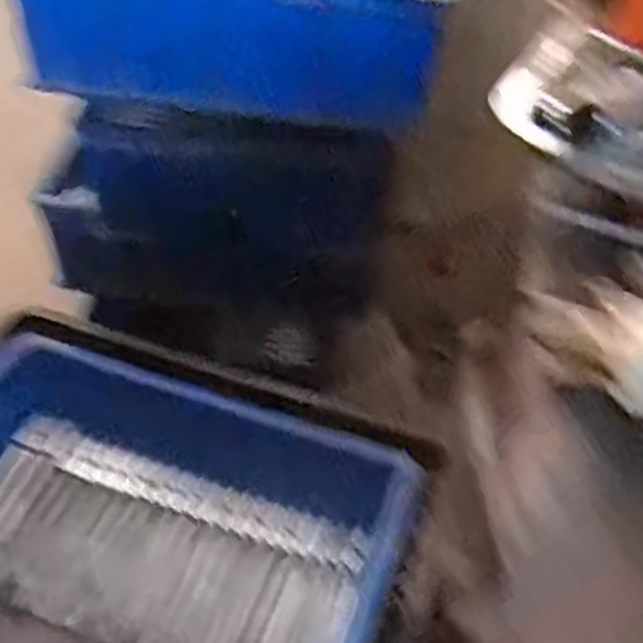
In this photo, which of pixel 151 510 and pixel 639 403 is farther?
pixel 151 510

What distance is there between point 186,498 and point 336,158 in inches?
16.97

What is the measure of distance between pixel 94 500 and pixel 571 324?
0.421 metres

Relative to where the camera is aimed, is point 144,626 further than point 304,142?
No

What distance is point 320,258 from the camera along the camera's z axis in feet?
3.534

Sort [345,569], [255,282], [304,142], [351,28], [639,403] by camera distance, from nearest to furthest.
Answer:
[639,403]
[345,569]
[351,28]
[304,142]
[255,282]

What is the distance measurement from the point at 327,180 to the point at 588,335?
61.2cm

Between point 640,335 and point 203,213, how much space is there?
2.148 feet

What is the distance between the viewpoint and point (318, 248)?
1062 millimetres

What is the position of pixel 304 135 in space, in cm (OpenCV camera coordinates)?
(-1.8, -19.4, 87.0)

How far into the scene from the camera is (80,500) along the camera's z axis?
25.91 inches

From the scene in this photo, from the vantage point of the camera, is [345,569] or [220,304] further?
[220,304]

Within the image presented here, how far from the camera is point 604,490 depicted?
36.9 cm

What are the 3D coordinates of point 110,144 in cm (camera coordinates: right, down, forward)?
(-22.0, -18.5, 86.7)

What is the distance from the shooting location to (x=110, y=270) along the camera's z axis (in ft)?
3.290

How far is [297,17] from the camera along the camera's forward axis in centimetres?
73.5

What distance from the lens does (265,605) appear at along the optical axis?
617 mm

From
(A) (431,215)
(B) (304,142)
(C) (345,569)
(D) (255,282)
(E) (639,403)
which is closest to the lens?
(E) (639,403)

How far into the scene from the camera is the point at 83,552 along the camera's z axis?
2.130ft

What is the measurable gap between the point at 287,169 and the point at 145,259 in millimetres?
212

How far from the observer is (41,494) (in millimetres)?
658

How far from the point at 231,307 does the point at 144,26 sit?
0.439 m

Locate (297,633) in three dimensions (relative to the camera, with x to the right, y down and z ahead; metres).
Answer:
(-0.017, 0.218, 0.604)
